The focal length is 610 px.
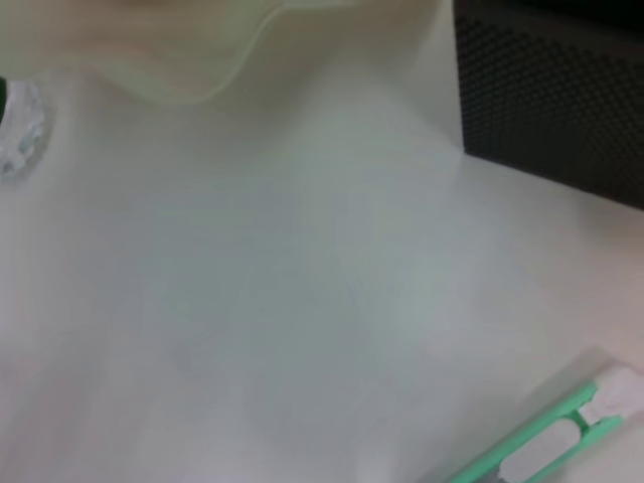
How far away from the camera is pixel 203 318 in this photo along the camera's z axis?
0.790ft

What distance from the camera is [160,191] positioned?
255 millimetres

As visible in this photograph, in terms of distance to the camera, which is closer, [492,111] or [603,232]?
[492,111]

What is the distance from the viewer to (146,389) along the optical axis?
0.795 feet

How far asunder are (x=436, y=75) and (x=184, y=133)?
10.5 cm

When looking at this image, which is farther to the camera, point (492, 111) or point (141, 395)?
point (141, 395)

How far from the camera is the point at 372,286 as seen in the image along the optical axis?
22.6 cm

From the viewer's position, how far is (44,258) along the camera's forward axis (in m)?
0.27

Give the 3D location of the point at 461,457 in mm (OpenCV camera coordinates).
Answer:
(45, 73, 210)

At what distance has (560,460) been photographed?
0.639 ft

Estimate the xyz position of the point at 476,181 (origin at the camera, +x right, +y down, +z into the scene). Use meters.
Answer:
(0.054, -0.022, 0.223)

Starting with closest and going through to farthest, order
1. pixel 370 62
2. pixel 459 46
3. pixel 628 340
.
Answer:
pixel 459 46 < pixel 628 340 < pixel 370 62

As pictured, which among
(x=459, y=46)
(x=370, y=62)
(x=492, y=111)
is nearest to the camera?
(x=459, y=46)

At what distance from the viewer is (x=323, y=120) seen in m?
0.24

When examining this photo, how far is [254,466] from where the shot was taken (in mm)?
227

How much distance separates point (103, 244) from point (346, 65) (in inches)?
4.92

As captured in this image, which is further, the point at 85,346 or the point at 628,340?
the point at 85,346

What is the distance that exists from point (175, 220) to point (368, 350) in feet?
0.31

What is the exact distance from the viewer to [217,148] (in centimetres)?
25.1

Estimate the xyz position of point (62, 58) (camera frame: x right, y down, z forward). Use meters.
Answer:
(-0.116, -0.080, 0.267)

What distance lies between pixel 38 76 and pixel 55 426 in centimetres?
15.4

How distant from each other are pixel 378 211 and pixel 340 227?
0.052ft
